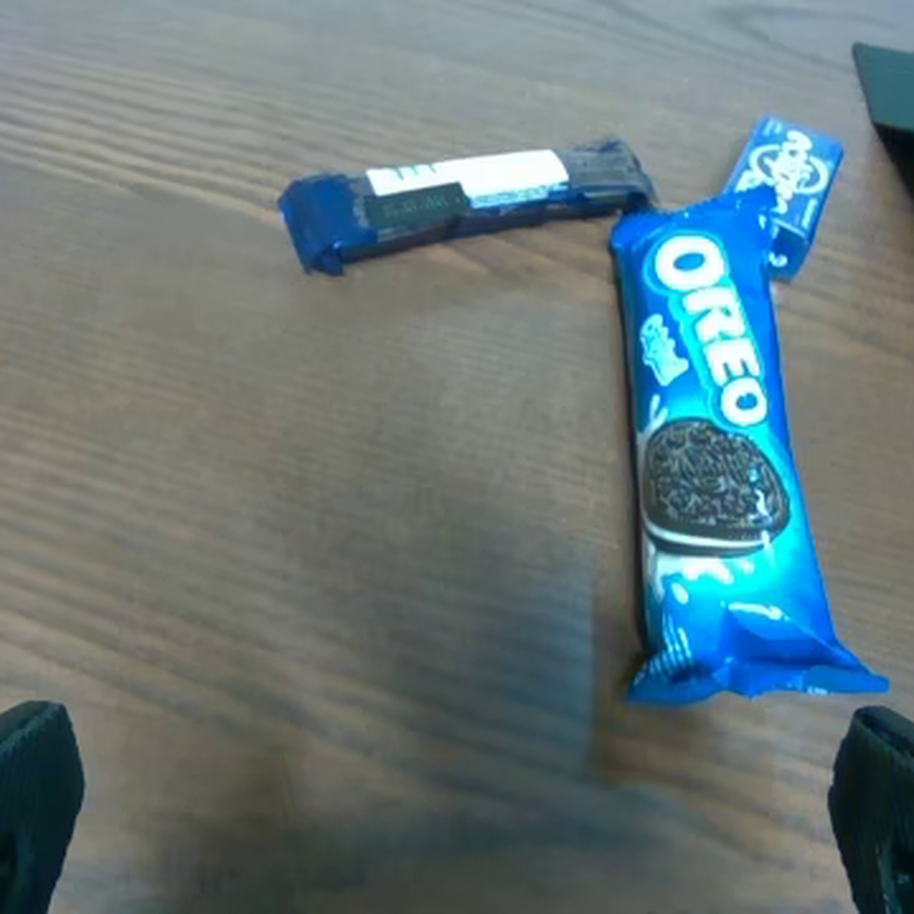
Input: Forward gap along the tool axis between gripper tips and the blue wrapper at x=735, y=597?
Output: 3.4 inches along the approach axis.
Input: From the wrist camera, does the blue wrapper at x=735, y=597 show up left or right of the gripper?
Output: Right, that's it.
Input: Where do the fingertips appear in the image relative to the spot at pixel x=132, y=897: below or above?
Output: The fingertips appear above the spot at pixel x=132, y=897 in the image.
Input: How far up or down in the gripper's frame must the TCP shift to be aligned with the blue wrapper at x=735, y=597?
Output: Move the gripper 1.6 inches down.
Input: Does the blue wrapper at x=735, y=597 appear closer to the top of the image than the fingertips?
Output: Yes.
